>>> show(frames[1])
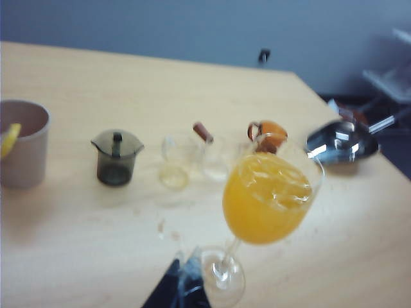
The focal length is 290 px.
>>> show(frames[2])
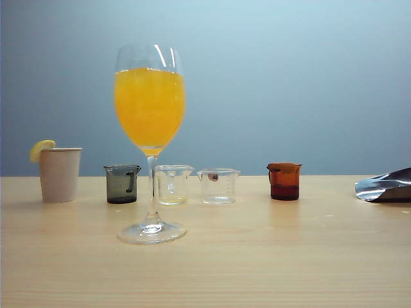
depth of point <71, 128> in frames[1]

About 48.6 centimeters

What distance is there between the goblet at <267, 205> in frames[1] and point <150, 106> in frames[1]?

About 43.3 centimeters

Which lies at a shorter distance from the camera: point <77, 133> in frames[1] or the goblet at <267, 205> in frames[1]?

The goblet at <267, 205> in frames[1]

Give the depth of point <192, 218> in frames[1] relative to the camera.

About 42.1 centimeters

